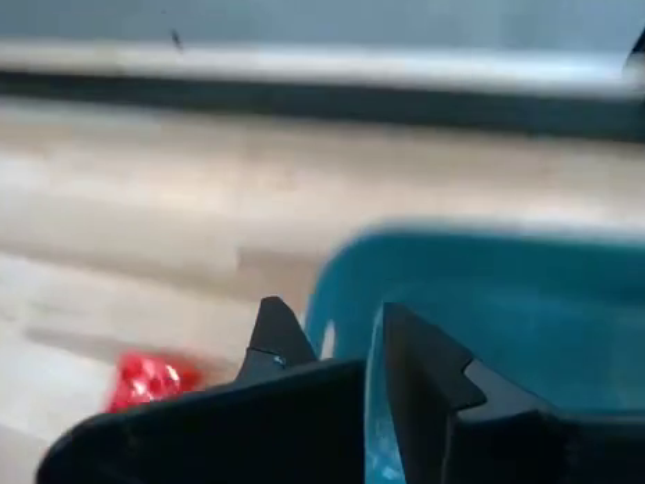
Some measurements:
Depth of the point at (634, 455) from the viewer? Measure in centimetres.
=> 3.3 centimetres
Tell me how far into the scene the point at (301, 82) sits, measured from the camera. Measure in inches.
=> 9.1 inches
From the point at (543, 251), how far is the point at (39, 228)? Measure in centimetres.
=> 27.3 centimetres
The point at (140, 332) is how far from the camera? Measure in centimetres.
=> 23.6 centimetres
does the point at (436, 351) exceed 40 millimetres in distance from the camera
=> yes
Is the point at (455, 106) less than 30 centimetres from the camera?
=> yes
